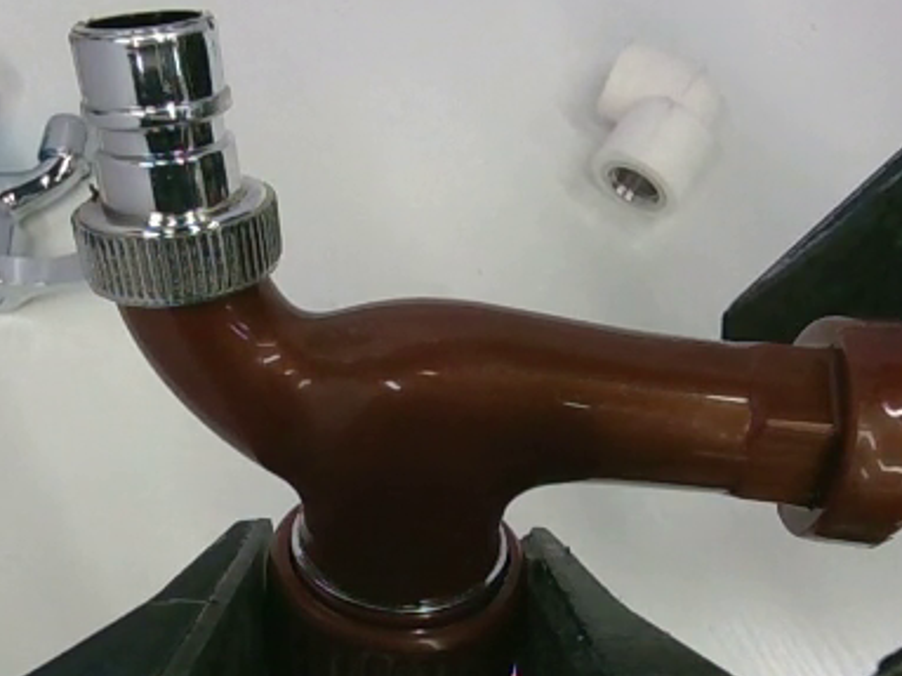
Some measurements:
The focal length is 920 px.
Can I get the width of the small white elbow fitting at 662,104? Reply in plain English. I'd say 5 centimetres.
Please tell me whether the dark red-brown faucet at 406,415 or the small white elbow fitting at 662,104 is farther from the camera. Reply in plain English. I think the small white elbow fitting.
